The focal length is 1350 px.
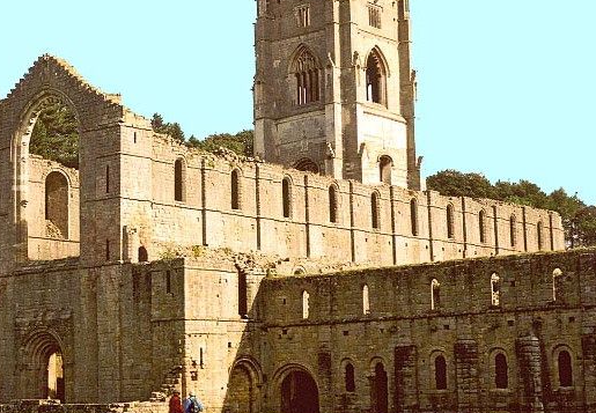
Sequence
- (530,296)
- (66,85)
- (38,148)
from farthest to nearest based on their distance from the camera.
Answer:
1. (38,148)
2. (66,85)
3. (530,296)

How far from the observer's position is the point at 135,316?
173ft

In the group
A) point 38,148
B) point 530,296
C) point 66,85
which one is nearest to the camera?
point 530,296

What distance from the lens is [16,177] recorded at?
58.2m

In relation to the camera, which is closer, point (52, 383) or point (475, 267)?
point (475, 267)

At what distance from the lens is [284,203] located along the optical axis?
6253 cm

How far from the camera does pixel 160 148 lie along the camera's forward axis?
2181 inches

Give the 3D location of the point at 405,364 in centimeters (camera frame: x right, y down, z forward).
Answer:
(391, 577, 4932)

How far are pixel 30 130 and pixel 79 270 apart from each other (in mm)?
7793

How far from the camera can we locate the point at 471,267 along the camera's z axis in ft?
158

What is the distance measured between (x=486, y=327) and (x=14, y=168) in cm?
2247

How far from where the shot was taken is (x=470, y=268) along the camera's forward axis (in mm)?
48294

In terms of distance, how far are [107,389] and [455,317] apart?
47.1 ft

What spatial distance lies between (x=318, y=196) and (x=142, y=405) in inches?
805

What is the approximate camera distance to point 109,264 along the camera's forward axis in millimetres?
53624

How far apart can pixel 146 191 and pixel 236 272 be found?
4874 millimetres

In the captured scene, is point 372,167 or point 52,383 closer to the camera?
point 52,383

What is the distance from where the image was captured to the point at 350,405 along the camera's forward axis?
51087 mm

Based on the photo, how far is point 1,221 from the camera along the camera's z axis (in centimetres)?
5850

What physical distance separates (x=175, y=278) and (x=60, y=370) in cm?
1044

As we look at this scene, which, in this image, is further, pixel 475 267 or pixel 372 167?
pixel 372 167

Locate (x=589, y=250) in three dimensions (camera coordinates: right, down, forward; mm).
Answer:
(9777, 1474, 45516)

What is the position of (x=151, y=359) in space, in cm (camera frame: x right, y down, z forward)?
(-565, 587, 5200)
